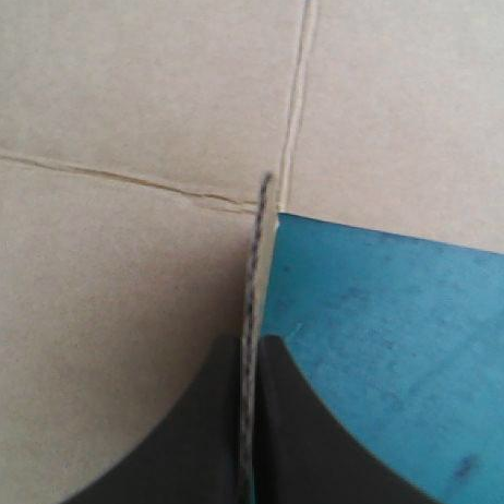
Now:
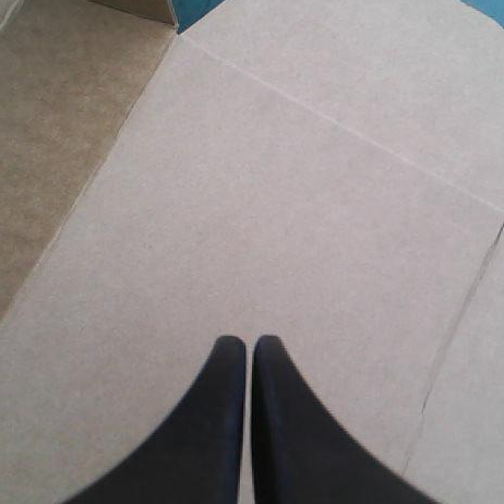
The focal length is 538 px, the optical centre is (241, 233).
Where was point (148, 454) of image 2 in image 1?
on the gripper
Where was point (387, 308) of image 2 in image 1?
out of view
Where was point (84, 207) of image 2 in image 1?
out of view
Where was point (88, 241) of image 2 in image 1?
out of view
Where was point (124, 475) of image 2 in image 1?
on the gripper
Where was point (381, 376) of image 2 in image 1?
out of view
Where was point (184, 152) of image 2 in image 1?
out of view
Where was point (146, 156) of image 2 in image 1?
out of view
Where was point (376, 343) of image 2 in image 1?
out of view
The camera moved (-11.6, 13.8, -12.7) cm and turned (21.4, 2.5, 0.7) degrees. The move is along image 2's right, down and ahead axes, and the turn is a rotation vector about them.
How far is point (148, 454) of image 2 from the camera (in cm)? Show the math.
Match in image 1: it moves with the camera, so can't triangulate
Estimated depth ≈ 7.4 cm
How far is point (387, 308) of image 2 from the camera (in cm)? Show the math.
Match in image 1: out of view, so can't triangulate
Estimated depth ≈ 26.1 cm
